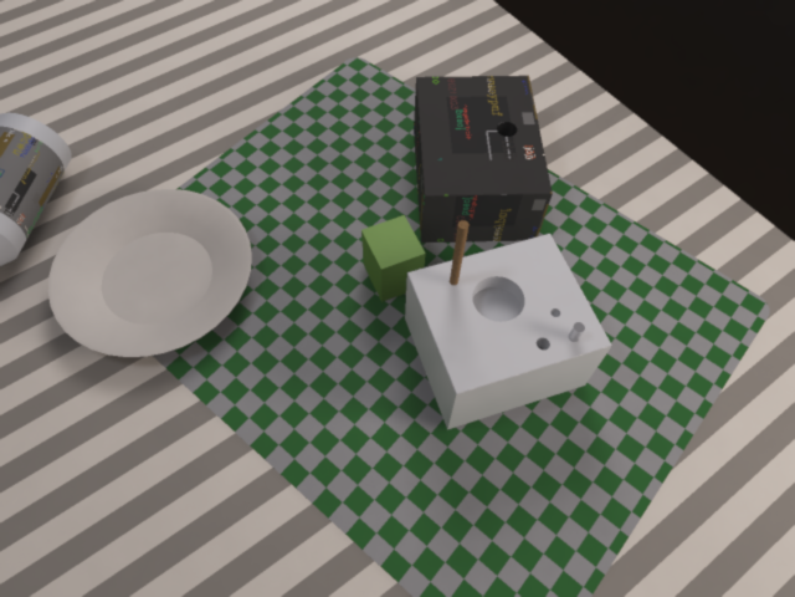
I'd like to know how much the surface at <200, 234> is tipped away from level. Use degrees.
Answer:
27 deg.
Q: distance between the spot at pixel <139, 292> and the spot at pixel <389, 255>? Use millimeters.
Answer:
198 mm.
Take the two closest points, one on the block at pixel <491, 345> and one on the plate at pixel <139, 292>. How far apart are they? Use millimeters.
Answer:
121 mm.
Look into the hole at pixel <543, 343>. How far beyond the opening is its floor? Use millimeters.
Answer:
14 mm.
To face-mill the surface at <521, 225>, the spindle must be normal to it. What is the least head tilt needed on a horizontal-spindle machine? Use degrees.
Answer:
0 deg.
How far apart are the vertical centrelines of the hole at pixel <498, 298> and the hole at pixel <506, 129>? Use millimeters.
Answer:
161 mm.
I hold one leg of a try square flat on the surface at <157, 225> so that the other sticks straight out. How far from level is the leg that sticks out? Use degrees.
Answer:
63 deg.
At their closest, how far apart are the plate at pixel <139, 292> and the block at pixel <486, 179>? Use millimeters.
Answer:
135 mm.
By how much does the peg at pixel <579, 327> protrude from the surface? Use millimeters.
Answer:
14 mm.
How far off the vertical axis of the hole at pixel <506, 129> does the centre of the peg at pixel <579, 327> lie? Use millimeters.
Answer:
189 mm.
